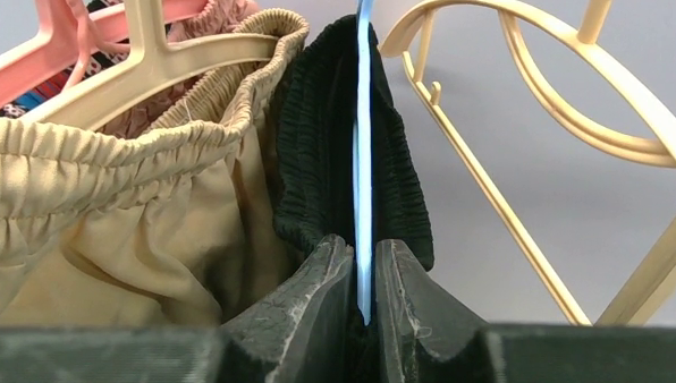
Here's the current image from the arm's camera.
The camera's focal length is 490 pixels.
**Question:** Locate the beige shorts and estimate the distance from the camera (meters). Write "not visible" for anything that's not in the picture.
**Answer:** (89, 226), 0.187 m

